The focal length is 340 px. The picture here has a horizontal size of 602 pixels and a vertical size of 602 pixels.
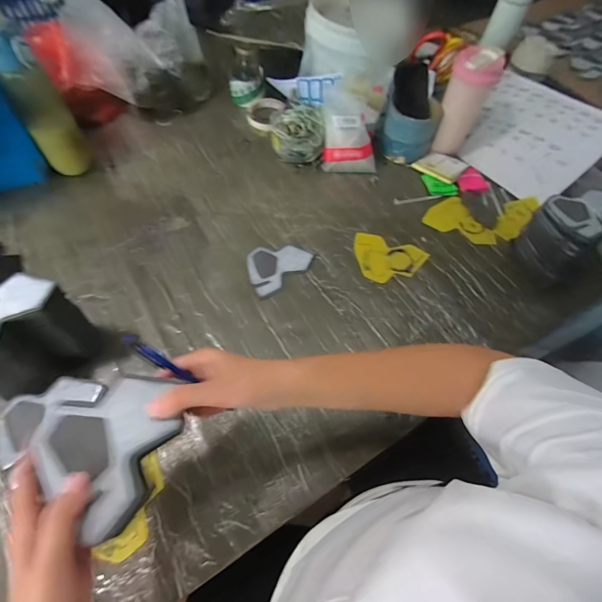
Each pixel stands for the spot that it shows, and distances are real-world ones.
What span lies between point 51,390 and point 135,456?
0.734ft

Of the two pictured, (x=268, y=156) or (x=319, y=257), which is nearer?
(x=319, y=257)

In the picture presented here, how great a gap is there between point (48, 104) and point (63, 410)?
55.4 centimetres

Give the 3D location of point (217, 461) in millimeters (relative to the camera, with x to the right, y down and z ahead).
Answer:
(-107, 206, 435)

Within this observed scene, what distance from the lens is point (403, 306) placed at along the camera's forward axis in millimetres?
566

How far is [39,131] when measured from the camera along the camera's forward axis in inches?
23.20

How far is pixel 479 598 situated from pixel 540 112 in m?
0.841

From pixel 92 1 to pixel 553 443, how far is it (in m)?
0.943

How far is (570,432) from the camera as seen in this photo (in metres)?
0.231

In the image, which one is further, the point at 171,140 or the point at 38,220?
the point at 171,140

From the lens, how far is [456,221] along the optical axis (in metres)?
0.659

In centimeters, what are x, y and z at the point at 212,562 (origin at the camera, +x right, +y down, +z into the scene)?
(-9.9, 29.3, 38.0)

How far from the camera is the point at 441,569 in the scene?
199mm

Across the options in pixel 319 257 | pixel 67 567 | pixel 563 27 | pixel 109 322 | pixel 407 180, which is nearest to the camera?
pixel 67 567

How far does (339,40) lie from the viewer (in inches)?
25.03

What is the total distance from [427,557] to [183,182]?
69.1 centimetres

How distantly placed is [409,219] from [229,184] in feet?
1.207

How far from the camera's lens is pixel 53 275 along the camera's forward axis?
1.844 ft

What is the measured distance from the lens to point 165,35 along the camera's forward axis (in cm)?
73.2

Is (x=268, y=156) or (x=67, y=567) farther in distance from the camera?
(x=268, y=156)

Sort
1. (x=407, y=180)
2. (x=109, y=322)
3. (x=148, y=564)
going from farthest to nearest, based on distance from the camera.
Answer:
(x=407, y=180) > (x=109, y=322) > (x=148, y=564)

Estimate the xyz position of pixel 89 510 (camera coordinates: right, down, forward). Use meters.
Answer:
(-0.159, 0.158, 0.255)

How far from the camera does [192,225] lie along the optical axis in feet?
2.050
